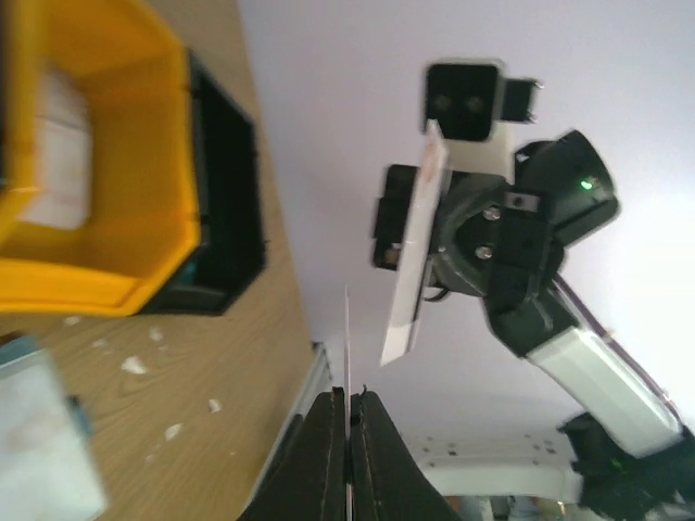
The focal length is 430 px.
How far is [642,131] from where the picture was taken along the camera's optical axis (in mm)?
626

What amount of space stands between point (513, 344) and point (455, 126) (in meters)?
0.199

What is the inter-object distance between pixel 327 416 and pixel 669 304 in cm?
81.5

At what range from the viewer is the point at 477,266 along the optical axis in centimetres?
22.7

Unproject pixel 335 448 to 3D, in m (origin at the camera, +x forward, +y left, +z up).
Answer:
(0.070, 0.002, -0.031)

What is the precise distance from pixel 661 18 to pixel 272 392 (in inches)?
28.88

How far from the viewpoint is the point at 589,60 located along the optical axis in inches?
24.12

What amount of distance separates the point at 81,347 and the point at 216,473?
7.81 inches

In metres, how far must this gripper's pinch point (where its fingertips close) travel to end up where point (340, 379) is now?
0.762

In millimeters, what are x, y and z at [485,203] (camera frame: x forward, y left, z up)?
(210, -69, 30)

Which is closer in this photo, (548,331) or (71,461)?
(71,461)

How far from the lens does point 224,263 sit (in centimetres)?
38.2

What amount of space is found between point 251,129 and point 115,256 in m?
0.183

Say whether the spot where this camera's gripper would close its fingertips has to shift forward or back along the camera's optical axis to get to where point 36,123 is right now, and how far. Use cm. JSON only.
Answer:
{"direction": "forward", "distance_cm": 6.5}

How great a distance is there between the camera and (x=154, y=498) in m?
0.310

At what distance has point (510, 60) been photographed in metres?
0.627

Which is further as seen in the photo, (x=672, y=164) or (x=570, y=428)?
(x=672, y=164)

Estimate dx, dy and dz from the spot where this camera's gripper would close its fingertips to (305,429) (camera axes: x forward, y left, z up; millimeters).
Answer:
(-21, 8, 5)

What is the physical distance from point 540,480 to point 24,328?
0.475 m

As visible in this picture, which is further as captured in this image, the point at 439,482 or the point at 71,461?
the point at 439,482

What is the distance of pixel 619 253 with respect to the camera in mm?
680

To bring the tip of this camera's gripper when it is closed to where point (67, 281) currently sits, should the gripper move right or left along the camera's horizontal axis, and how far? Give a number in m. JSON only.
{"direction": "left", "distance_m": 0.139}

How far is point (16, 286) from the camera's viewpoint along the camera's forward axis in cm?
18.5

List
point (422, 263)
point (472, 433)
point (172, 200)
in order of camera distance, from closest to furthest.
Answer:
point (422, 263)
point (172, 200)
point (472, 433)

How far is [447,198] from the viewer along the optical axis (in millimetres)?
191

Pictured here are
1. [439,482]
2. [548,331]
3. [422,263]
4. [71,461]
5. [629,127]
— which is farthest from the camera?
[629,127]

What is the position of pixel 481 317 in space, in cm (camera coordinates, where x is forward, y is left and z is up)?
(74.1, -23.6, -9.1)
